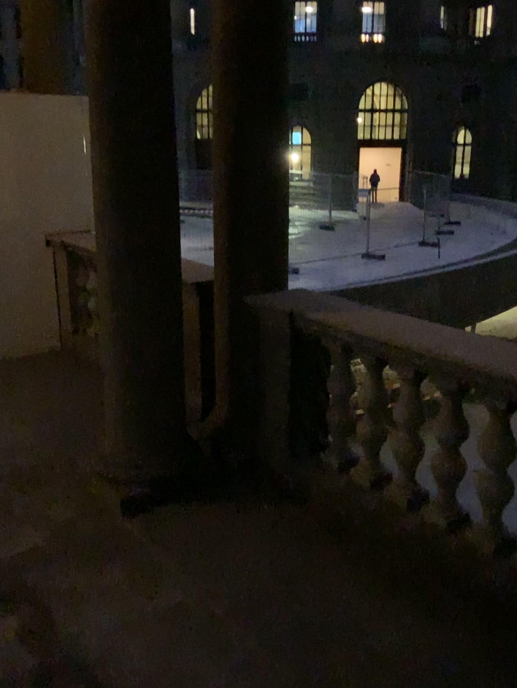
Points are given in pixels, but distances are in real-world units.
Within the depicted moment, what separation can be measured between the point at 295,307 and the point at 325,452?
0.73 metres

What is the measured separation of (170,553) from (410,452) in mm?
1142

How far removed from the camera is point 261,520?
346 centimetres

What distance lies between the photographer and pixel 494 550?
279 cm

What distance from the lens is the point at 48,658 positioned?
256 centimetres

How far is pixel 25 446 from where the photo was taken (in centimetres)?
427

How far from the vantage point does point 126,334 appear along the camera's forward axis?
3457 millimetres

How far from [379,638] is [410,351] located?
1.09 m

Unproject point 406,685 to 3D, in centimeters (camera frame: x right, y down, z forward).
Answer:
(50, 114, 241)

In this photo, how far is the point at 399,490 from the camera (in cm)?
314

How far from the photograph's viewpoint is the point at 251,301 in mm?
3780

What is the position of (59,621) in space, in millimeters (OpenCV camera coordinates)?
(-752, 1048, 2755)

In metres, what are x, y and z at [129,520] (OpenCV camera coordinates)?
(-0.61, 0.84, 3.47)

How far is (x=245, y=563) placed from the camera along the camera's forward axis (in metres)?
3.11

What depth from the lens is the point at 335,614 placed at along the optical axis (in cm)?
278
